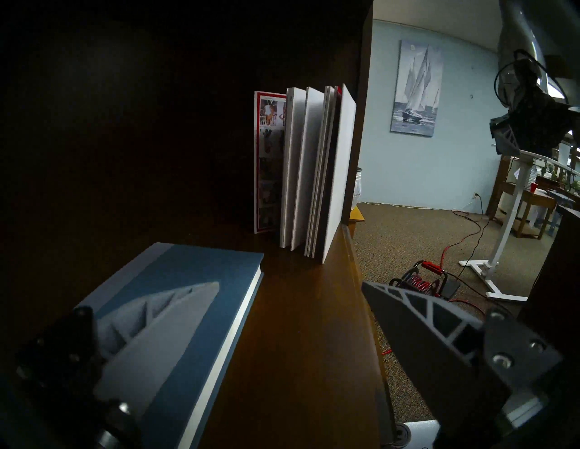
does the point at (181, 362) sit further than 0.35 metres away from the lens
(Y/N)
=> N
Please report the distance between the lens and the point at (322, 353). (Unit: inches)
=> Looks like 7.6 inches.
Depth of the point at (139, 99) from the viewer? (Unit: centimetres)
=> Close to 23.5 centimetres.
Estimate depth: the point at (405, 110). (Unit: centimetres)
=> Approximately 265.0 centimetres.
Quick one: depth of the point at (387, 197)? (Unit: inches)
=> I'd estimate 123.6 inches.
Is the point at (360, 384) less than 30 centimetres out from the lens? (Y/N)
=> Y
